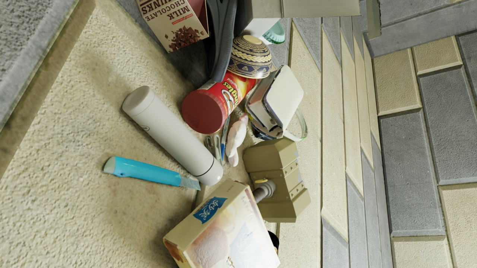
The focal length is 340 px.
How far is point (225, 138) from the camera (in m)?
0.73
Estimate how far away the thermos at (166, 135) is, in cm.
58.2
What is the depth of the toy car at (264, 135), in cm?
90.9
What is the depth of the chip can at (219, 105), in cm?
70.7
